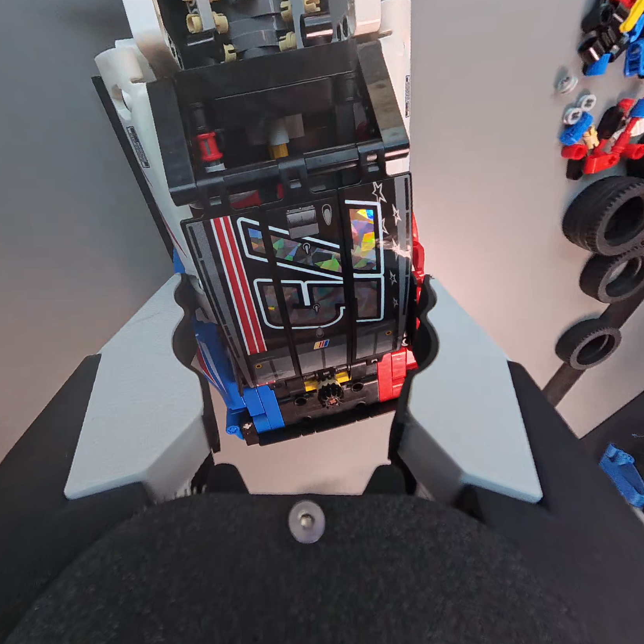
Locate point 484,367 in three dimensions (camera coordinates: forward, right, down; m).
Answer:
(0.086, 0.042, 0.011)

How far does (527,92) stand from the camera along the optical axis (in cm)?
15.3

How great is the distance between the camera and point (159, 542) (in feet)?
0.159

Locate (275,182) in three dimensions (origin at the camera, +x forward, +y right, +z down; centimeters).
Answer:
(9.0, -1.4, -4.2)

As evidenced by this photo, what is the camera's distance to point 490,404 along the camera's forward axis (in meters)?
0.077

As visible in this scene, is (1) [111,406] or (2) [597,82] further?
(2) [597,82]

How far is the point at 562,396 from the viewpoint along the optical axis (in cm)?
31.7

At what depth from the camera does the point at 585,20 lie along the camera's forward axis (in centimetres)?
13.9

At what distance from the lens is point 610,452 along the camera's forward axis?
1.135ft

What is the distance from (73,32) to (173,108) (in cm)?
7.1

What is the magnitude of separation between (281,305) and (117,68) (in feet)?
0.279

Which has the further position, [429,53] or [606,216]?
[606,216]

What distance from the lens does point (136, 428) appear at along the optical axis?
6.8cm

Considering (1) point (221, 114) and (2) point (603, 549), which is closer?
(2) point (603, 549)

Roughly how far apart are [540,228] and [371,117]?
0.163m

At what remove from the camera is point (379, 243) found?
4.13 inches

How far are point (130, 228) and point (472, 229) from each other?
0.190 m
